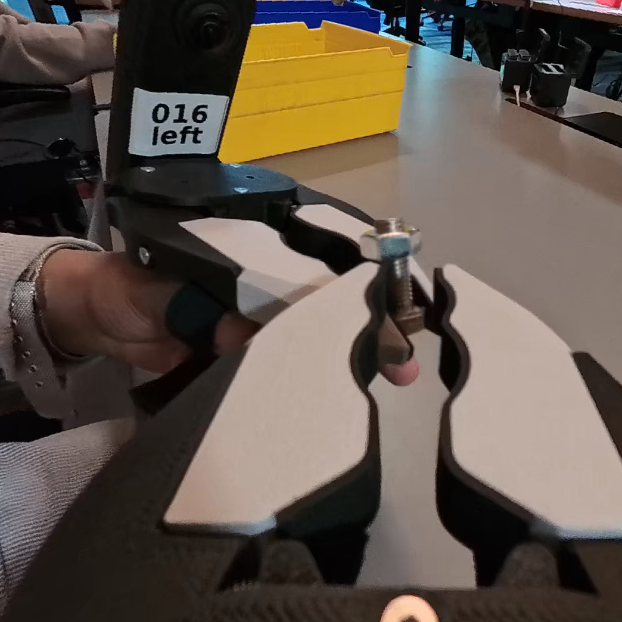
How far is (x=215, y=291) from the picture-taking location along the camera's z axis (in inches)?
6.43

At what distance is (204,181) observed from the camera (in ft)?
0.699

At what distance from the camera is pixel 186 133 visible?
8.96 inches

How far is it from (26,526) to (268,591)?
336mm

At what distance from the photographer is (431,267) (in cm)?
36.6

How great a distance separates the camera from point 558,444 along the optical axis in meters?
0.070

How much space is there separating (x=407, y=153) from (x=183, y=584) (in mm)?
561

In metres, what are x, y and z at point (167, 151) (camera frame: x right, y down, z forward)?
(-0.060, -0.072, 0.231)

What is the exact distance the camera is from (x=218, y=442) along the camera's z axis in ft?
0.265

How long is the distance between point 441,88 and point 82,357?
29.16 inches

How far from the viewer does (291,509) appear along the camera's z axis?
69 mm

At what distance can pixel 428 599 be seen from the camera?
0.172 ft

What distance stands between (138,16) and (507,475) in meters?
0.200

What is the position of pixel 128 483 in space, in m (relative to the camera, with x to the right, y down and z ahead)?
(-0.025, 0.024, 0.077)

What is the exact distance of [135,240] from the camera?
0.177 metres

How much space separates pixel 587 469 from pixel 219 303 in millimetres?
133

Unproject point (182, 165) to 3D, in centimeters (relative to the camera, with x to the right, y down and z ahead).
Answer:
(-5.5, -6.7, 23.3)
